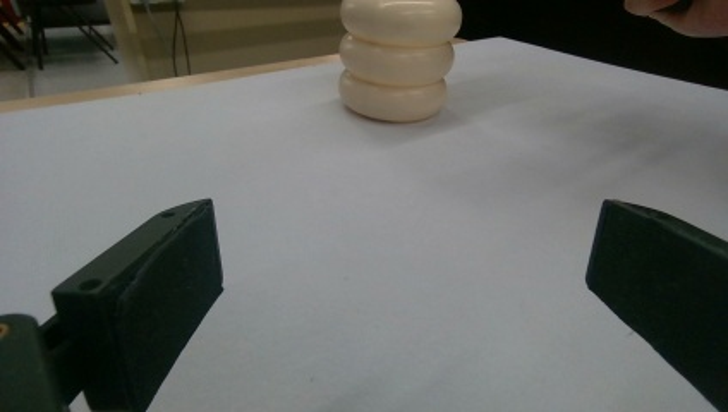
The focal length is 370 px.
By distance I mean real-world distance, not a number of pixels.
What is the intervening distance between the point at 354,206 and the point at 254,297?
0.281ft

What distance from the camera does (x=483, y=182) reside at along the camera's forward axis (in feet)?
0.86

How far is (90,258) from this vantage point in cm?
18.3

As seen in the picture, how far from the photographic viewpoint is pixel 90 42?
3.02m

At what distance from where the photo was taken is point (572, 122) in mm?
362

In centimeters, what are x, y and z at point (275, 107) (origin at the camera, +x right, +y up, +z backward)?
(-8.4, 9.4, -35.2)

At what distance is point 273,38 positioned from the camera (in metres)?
1.53

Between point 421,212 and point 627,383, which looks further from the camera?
point 421,212

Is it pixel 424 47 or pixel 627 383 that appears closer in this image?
pixel 627 383

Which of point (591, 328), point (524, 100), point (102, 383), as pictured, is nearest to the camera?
point (102, 383)

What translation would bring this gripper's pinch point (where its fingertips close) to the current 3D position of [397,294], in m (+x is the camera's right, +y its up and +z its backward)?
(0.006, -0.040, -0.066)

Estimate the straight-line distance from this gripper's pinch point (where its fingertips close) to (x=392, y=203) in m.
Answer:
0.13

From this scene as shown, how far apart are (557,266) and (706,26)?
9.28 inches

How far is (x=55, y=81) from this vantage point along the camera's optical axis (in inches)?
92.90

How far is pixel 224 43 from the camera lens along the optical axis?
145.0 cm

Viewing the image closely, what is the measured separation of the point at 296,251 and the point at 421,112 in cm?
18.9

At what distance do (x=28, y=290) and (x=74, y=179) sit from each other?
97mm

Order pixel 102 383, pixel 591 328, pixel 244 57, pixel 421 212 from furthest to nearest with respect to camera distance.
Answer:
1. pixel 244 57
2. pixel 421 212
3. pixel 591 328
4. pixel 102 383

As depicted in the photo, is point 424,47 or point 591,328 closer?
point 591,328

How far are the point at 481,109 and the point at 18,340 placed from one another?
38.4 centimetres

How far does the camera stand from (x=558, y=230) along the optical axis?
223 millimetres

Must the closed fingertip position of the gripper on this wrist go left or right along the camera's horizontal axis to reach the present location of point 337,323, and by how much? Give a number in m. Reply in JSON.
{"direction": "left", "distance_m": 0.022}

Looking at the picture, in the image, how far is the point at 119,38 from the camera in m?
1.59

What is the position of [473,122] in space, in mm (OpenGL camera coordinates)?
(102, 78, -349)

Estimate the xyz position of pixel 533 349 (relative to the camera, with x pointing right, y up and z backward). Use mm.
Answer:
(72, -61, -157)

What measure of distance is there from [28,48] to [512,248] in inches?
154.57

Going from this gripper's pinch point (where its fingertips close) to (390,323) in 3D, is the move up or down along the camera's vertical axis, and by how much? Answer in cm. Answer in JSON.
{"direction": "down", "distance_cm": 5.0}
